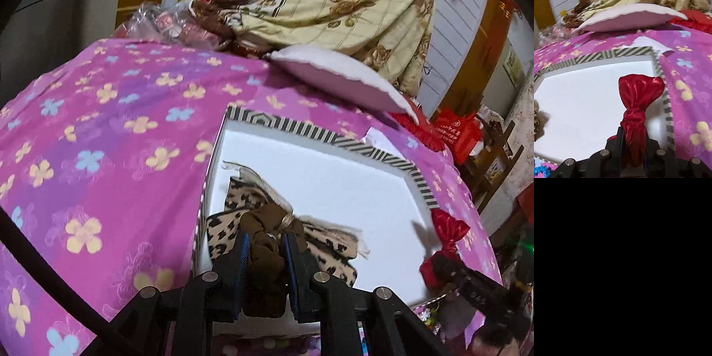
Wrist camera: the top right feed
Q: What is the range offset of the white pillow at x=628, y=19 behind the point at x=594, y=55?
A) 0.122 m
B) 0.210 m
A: A
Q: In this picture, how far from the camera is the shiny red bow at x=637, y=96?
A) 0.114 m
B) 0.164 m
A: A
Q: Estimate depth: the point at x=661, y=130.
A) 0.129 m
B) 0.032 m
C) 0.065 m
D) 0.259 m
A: A
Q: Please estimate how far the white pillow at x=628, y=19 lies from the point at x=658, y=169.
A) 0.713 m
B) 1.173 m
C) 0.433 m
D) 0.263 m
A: C
